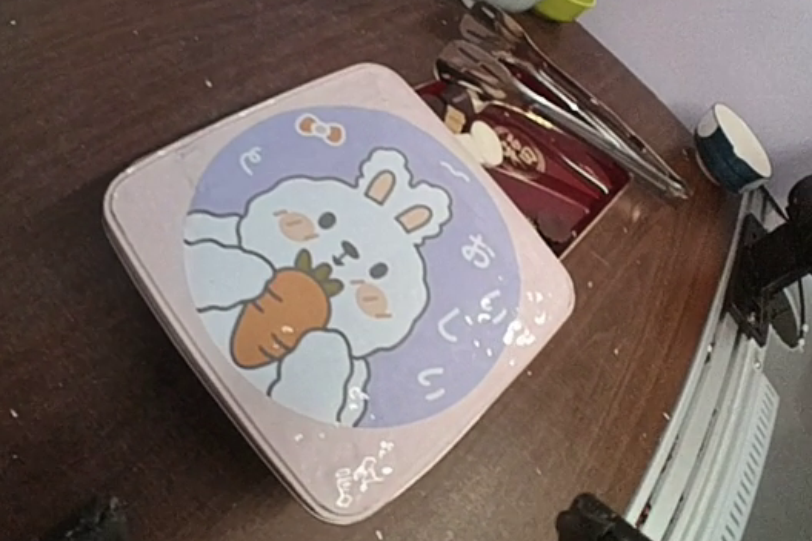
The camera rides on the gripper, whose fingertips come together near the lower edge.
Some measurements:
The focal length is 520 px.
how far from the bunny lid are the gripper tips right now
My estimate: 5.4 inches.

